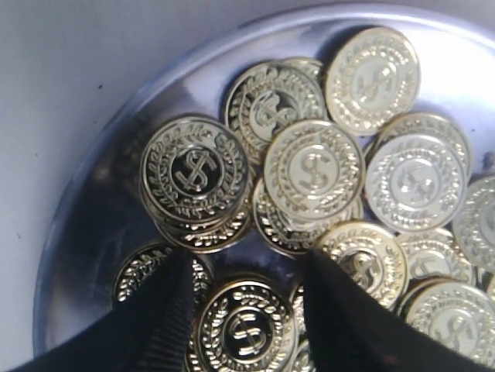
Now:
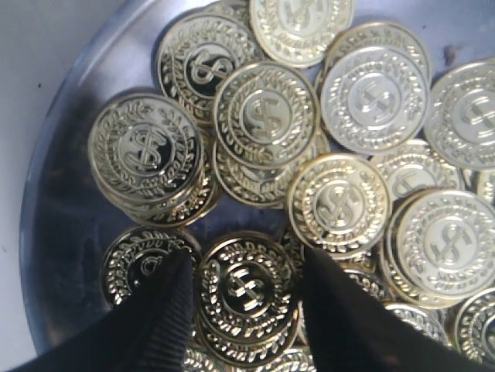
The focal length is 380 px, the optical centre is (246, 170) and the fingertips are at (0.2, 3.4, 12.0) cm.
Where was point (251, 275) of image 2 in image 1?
[256, 323]
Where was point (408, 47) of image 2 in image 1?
[457, 145]
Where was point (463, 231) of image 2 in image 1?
[467, 325]
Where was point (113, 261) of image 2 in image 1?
[130, 269]
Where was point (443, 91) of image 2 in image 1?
[478, 193]
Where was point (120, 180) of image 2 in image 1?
[163, 193]
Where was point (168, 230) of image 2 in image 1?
[191, 253]
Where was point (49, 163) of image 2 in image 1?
[101, 161]
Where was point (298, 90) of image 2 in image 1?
[351, 155]
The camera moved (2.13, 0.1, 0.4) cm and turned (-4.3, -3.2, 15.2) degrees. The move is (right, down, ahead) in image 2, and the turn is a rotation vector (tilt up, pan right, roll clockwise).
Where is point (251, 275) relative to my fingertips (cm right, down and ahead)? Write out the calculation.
In image 1: (256, 323)
Lens distortion: small
With the camera's turn undone = (256, 323) rotated by (4.3, 3.2, -15.2) degrees = (312, 281)
Parallax in x = 312 - 251 = 61 px
Pixels from centre = 312 - 246 = 66 px
Depth = (focal length · move right - pixels from centre · move ahead) / parallax = (380 · 2.13 - 66 · 0.4) / 61 = (809.4 - 26.4) / 61 = 783 / 61 = 12.8 cm
Right of the camera = (x - centre x) · depth / focal length = (251 - 246) · 12.8 / 380 = 0.2 cm
Down from the camera = (y - centre y) · depth / focal length = (275 - 170) · 12.8 / 380 = 3.5 cm
From the fingertips = (right, down, depth) - fingertips = (0.2, 3.5, 12.8) - (0.2, 3.4, 12.0) = (0.0, 0.1, 0.8) cm
Is that point where the fingertips would close? maybe
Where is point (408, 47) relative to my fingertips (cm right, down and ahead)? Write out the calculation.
In image 1: (457, 145)
Lens distortion: small
With the camera's turn undone = (457, 145) rotated by (4.3, 3.2, -15.2) degrees = (470, 55)
Parallax in x = 470 - 408 = 62 px
Pixels from centre = 470 - 246 = 224 px
Depth = (focal length · move right - pixels from centre · move ahead) / parallax = (380 · 2.13 - 224 · 0.4) / 62 = (809.4 - 89.6) / 62 = 719.8 / 62 = 11.6 cm
Right of the camera = (x - centre x) · depth / focal length = (408 - 246) · 11.6 / 380 = 4.9 cm
Down from the camera = (y - centre y) · depth / focal length = (47 - 170) · 11.6 / 380 = -3.8 cm
From the fingertips = (right, down, depth) - fingertips = (4.9, -3.8, 11.6) - (0.2, 3.4, 12.0) = (4.7, -7.2, -0.4) cm
Is that point where the fingertips would close? no
